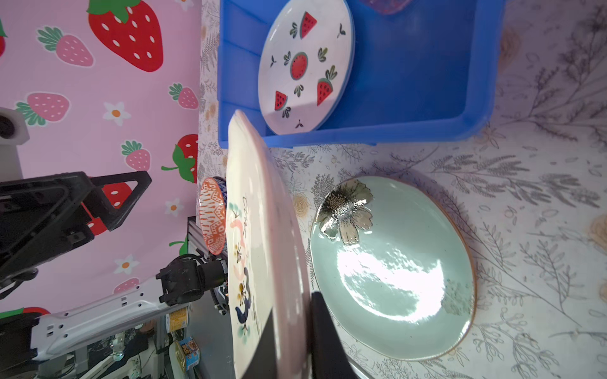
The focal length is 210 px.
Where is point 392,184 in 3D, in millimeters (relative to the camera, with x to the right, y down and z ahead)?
(109, 0, 253)

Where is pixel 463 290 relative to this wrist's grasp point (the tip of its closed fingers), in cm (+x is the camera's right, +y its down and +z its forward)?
(15.5, 4.3, 10.6)

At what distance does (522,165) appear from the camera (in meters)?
0.181

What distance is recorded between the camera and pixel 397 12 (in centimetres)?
24.3

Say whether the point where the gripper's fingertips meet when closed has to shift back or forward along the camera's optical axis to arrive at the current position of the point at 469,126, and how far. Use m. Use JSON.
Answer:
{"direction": "forward", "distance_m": 0.034}

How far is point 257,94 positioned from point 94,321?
0.498 m

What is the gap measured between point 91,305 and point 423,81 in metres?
0.649

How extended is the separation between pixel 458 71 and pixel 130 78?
0.793 m

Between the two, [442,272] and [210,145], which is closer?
[442,272]

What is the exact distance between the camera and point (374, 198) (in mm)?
271

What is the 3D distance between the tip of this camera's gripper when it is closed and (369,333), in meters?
0.227

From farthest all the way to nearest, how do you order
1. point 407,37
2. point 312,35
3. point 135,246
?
point 135,246, point 312,35, point 407,37

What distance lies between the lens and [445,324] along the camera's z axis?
212 mm

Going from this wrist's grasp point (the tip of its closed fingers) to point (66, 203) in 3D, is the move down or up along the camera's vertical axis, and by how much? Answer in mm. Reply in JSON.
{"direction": "up", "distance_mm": 36}

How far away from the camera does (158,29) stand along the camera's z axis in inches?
25.59

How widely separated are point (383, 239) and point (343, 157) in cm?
11.8

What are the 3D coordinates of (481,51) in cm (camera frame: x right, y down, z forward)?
(10.5, -7.3, 12.3)

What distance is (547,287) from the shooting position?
0.567 feet

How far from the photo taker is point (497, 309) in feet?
0.642

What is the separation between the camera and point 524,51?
0.178m

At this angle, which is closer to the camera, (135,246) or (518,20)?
(518,20)

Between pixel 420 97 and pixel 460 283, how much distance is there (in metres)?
0.181

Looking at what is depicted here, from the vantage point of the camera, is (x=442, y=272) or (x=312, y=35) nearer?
(x=442, y=272)

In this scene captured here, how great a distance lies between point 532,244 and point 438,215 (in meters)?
0.069

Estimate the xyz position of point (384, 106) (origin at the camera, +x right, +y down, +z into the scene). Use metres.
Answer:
(0.102, -0.089, 0.257)

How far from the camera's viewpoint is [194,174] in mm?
791

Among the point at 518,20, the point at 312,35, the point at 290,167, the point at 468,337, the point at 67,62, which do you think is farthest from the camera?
the point at 67,62
